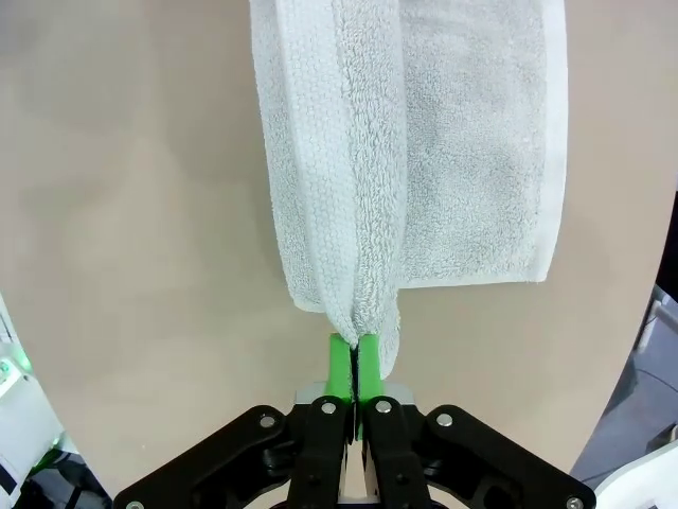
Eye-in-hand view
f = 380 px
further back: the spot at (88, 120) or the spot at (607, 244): spot at (607, 244)
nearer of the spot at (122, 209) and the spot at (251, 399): spot at (122, 209)
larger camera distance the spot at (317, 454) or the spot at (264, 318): spot at (264, 318)
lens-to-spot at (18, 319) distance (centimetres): 25.4
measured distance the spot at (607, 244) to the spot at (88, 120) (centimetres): 39.0
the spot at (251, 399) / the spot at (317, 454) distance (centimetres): 22.3
